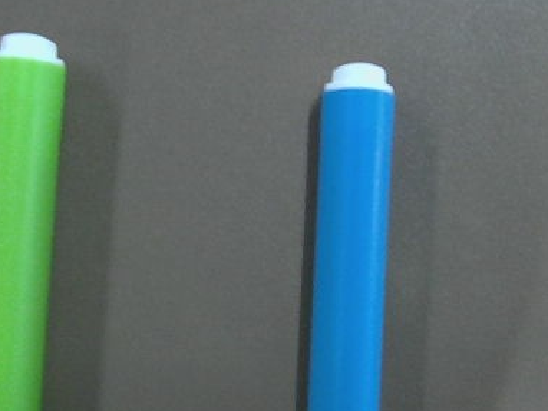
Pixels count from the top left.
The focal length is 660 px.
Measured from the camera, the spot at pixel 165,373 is 15.3 cm away.
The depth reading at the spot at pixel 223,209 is 15.1 cm.
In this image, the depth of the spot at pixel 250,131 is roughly 15.1 cm.
